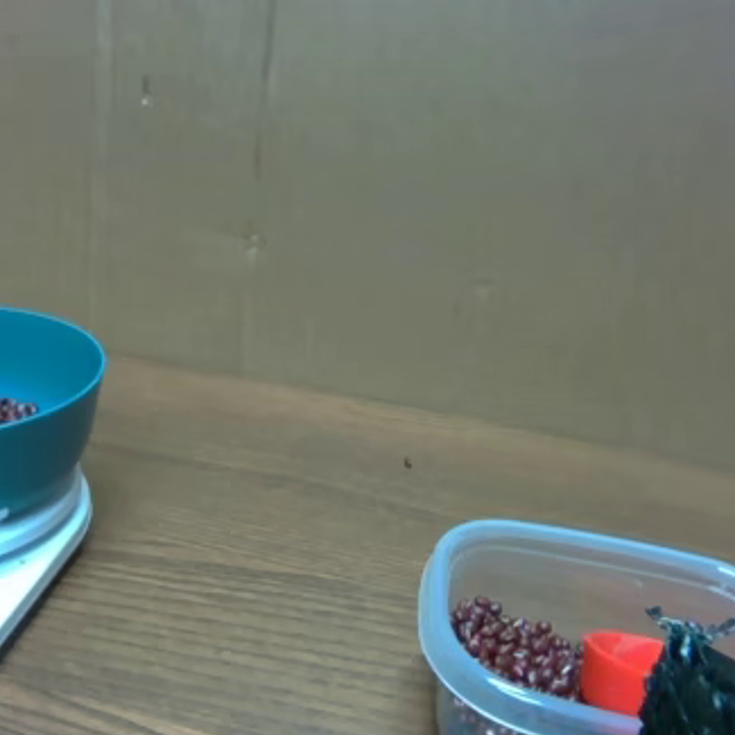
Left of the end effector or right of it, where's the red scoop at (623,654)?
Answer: right
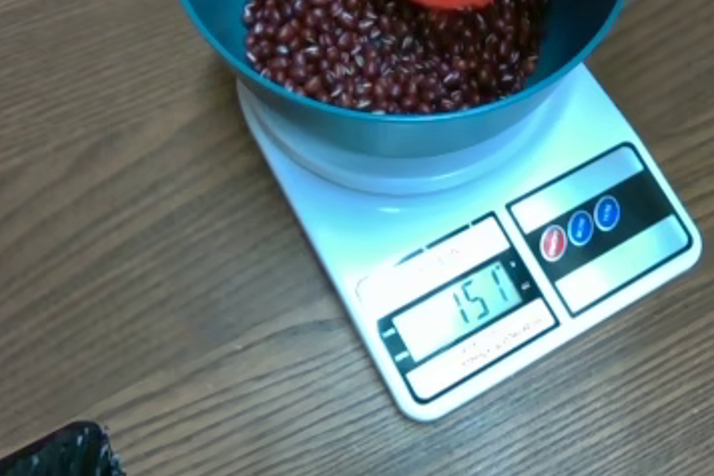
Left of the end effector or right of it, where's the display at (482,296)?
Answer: right
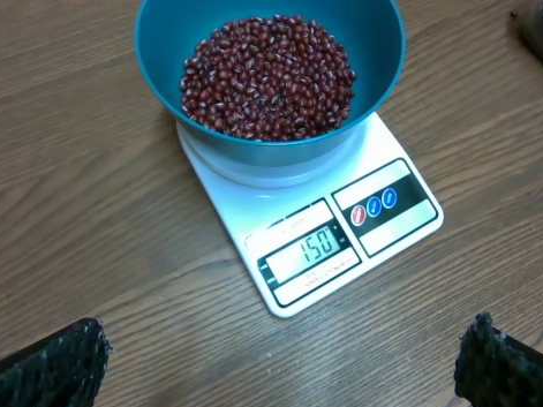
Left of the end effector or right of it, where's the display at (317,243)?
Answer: right
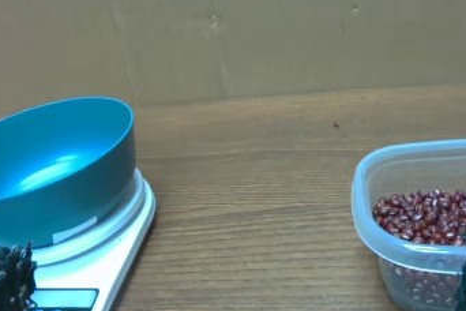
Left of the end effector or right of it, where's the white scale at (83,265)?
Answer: left
